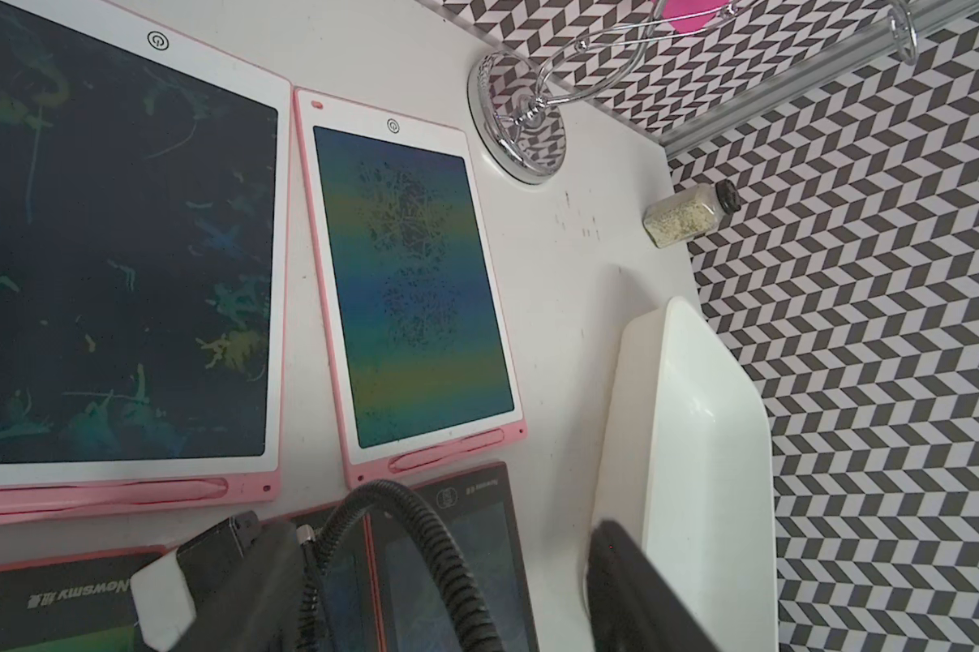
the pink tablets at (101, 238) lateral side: Left.
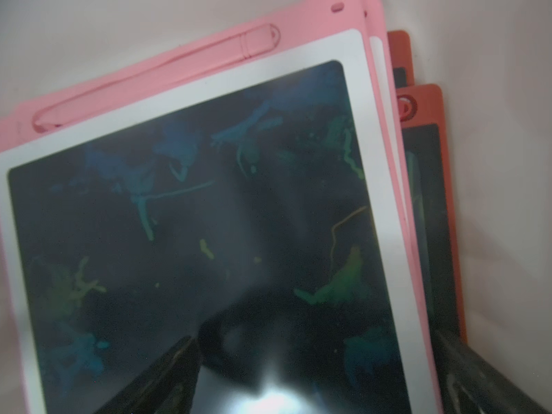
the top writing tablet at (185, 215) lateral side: Left.
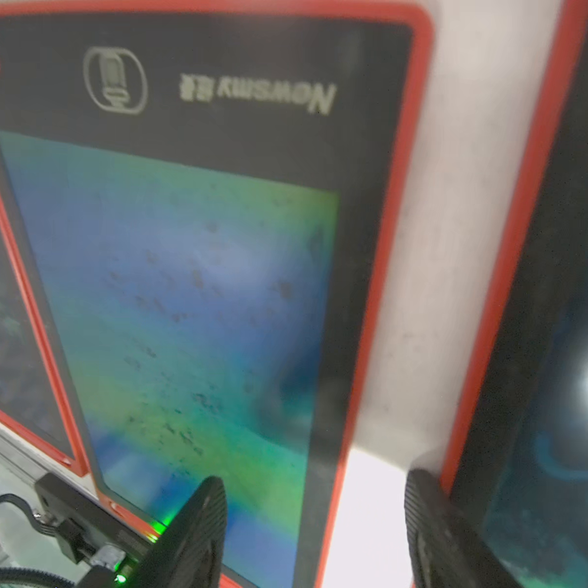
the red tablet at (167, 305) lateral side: Left.
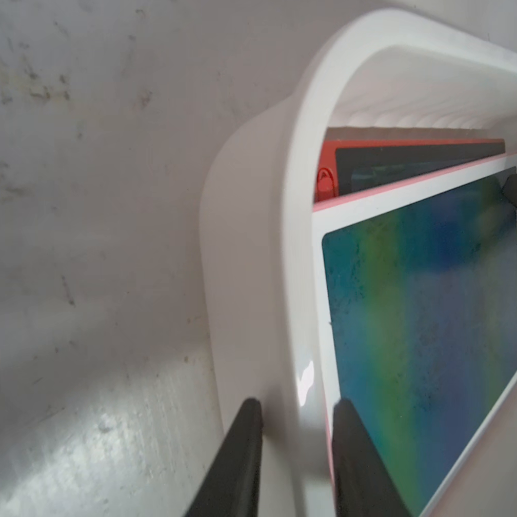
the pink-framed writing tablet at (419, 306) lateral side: Right.
